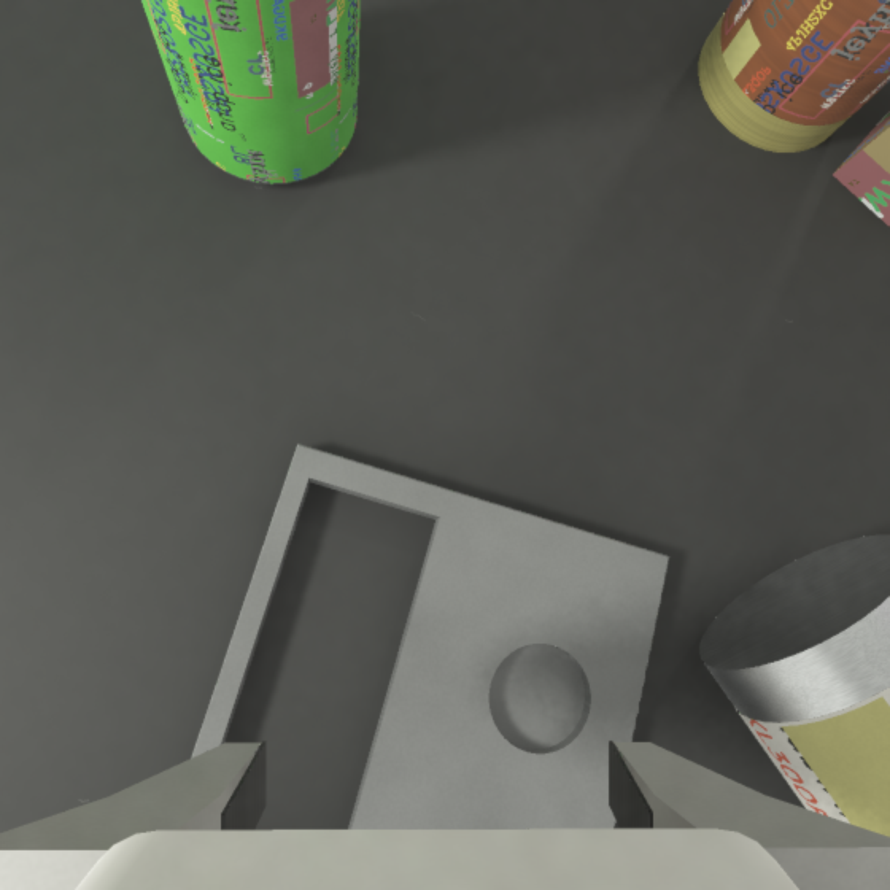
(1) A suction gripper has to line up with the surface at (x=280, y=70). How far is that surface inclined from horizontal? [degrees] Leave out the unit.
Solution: 90
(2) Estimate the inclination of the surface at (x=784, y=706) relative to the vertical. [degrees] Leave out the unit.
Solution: 26
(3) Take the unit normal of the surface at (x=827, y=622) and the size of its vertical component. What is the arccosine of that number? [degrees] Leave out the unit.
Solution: 90
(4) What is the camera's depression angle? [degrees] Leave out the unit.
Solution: 76
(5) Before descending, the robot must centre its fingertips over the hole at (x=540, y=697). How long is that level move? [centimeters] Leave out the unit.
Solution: 4
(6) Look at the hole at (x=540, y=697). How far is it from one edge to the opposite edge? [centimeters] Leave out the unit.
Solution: 3
